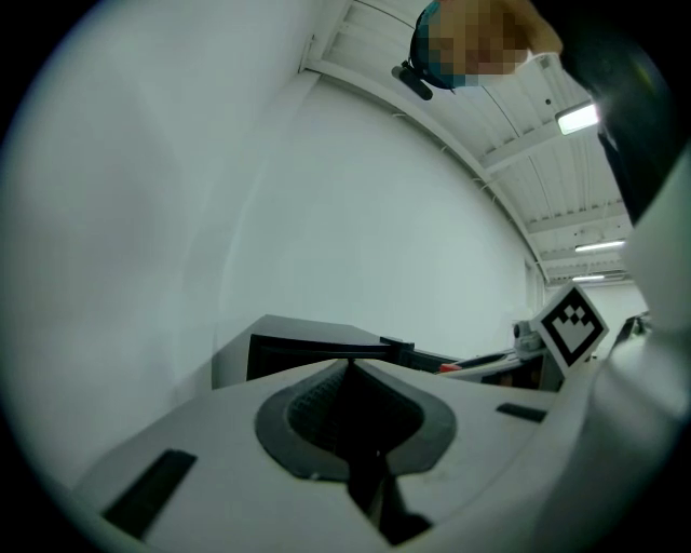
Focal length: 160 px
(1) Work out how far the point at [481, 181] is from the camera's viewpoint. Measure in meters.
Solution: 1.599 m.
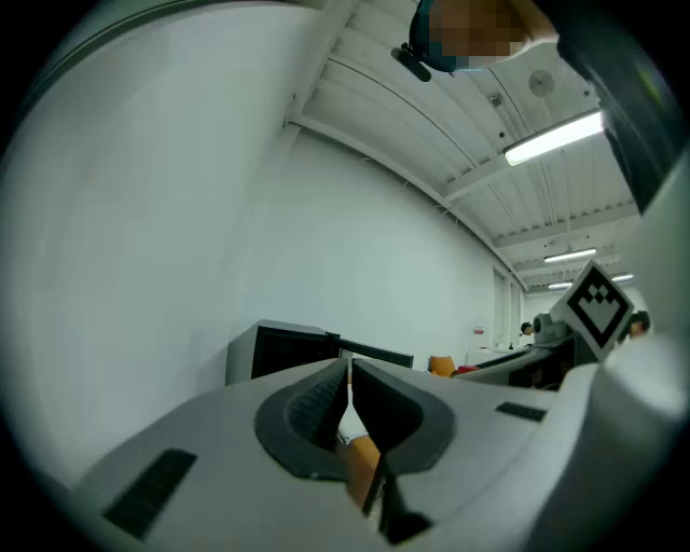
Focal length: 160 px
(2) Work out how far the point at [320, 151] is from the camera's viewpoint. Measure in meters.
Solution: 1.415 m.
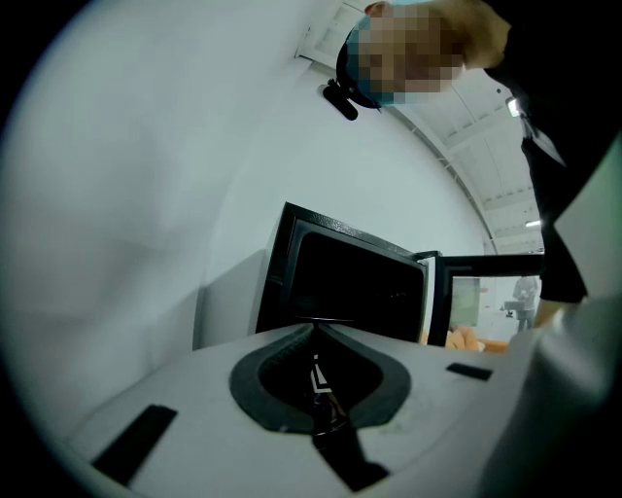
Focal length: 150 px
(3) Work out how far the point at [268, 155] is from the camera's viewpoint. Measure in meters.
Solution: 0.539 m.
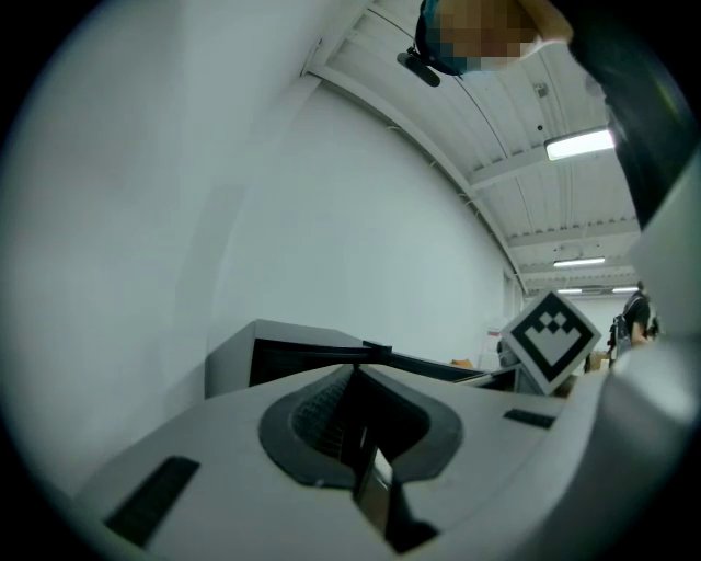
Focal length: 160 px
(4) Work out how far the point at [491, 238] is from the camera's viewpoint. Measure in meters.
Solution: 2.353 m.
